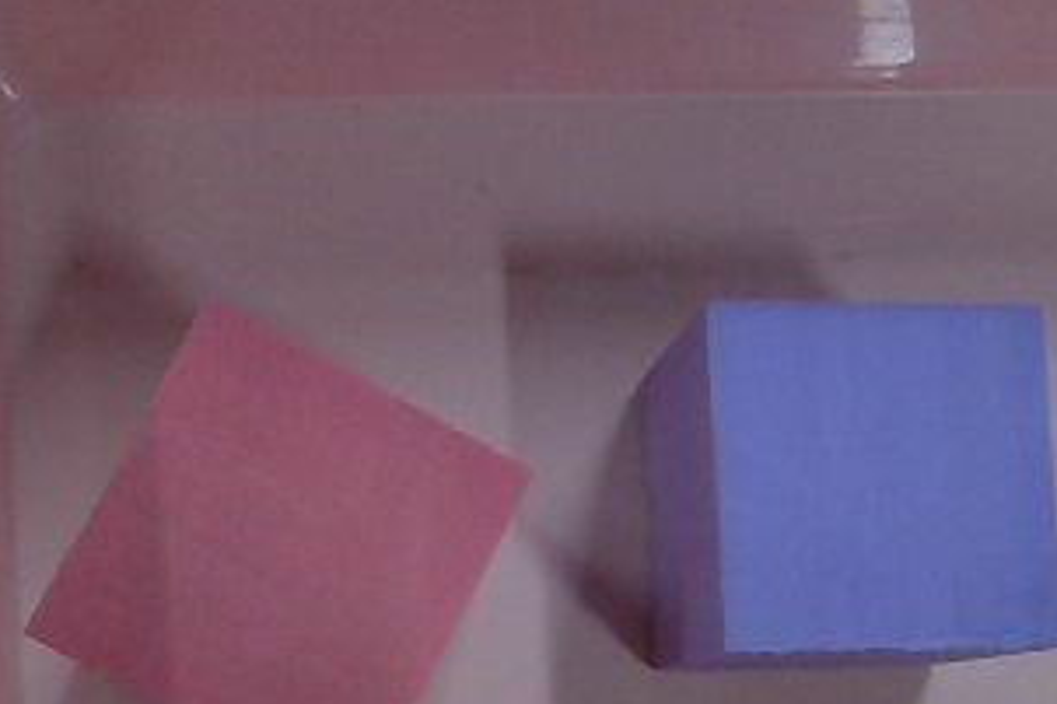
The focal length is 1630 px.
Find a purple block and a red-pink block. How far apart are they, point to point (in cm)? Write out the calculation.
Purple block: at (848, 457), depth ≈ 28.4 cm
Red-pink block: at (281, 558), depth ≈ 27.3 cm
Offset across the image ≈ 9.9 cm
Depth offset = 28.4 - 27.3 = 1.1 cm
Total distance = √(offset across the image² + depth offset²) = √(9.9² + 1.1²) = 10.0 cm
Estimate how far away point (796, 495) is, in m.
0.283
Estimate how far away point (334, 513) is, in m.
0.274
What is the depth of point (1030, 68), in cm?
35.0
